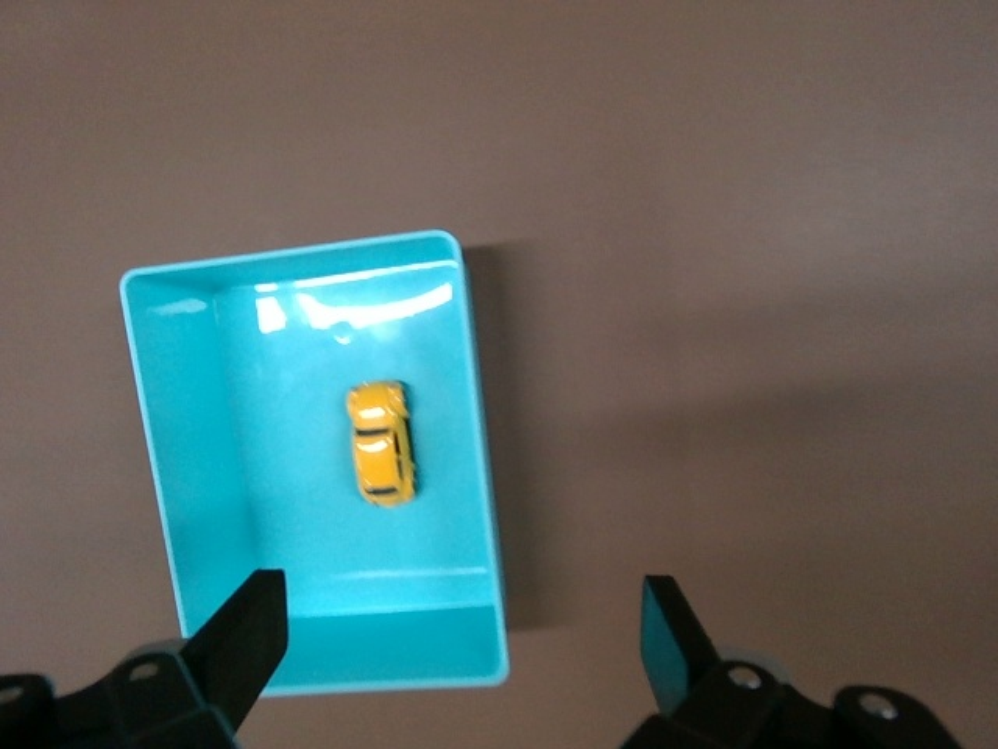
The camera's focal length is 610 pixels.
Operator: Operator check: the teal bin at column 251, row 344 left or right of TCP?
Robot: Left.
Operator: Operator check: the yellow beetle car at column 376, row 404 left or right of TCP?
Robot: Left.
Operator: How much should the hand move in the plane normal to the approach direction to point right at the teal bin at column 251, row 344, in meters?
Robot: Left by 0.207 meters and up by 0.063 meters.
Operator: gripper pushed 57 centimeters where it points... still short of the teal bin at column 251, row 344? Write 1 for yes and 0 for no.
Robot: 0
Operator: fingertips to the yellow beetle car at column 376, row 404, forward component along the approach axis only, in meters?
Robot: 0.327 meters.
